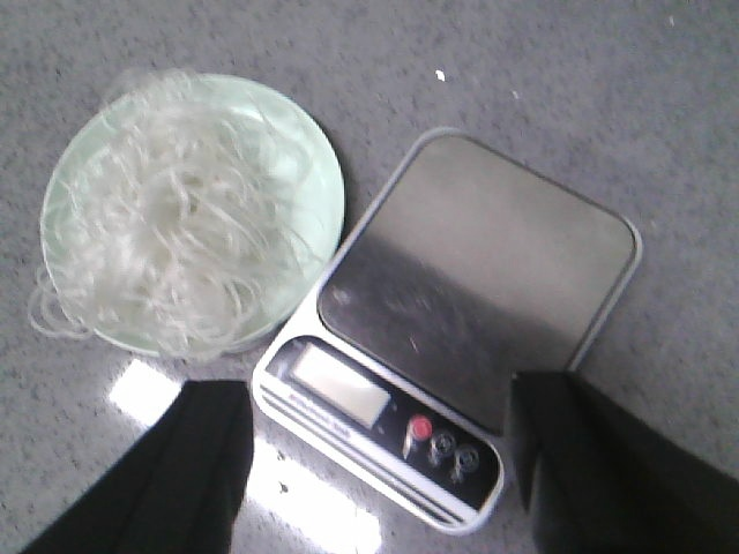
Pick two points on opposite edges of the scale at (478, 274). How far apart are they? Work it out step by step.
True size ≈ 19.5 cm
Edge pixels: (354, 472), (531, 172)
Apparent size = √((531 - 354)² + (472 - 172)²) = 348 px
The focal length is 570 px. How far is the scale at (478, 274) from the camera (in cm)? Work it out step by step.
Depth = focal length · true size / apparent size = 570 · 19.5 / 348 = 31.9 cm
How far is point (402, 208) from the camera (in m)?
0.32
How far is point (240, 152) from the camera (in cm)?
36.3
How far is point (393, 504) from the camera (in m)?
0.32
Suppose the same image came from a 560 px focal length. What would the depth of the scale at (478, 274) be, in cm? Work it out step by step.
Depth = focal length · true size / apparent size = 560 · 19.5 / 348 = 31.4 cm
